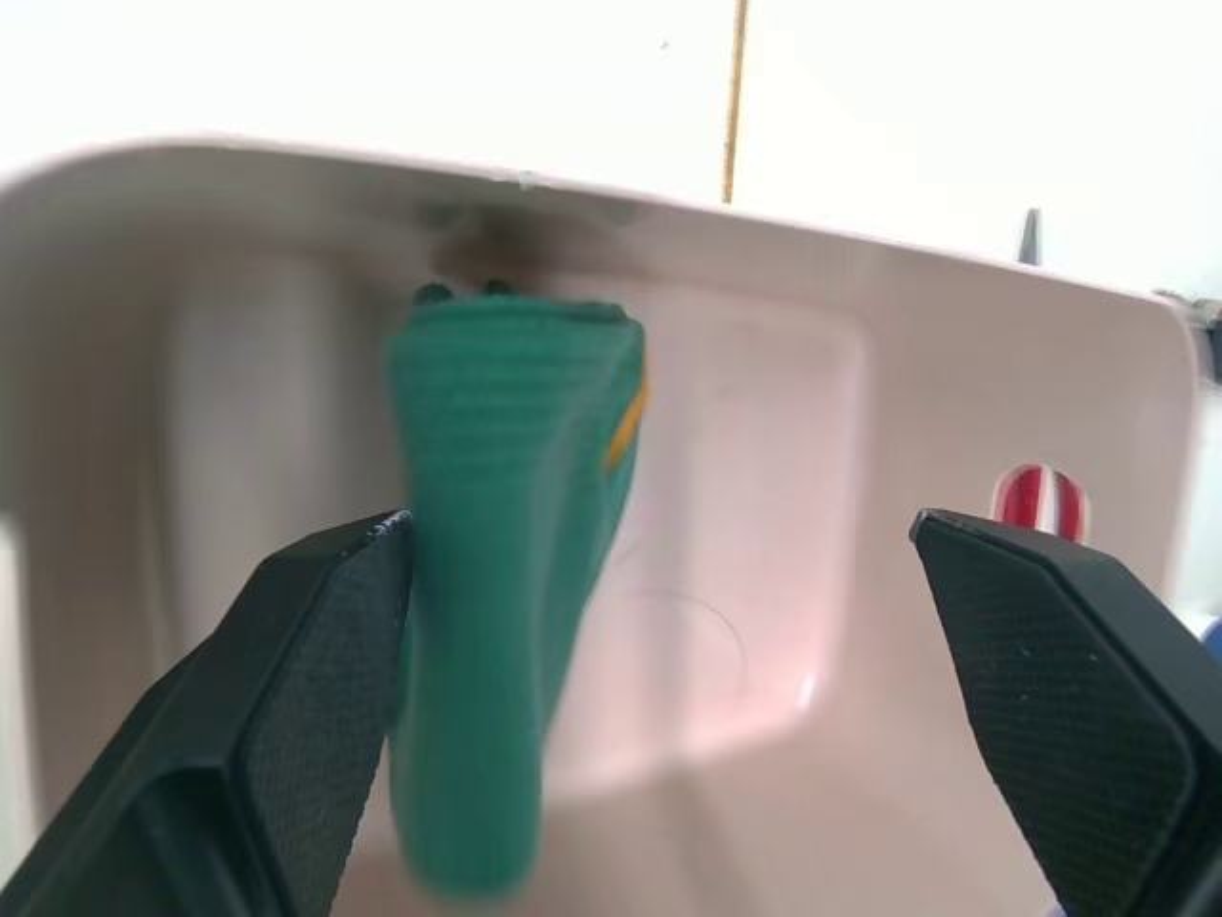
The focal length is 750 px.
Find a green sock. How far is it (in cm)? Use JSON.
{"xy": [505, 574], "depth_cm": 10.4}
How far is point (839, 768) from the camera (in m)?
0.236
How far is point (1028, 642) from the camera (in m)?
0.077
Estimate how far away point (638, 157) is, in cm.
20.4
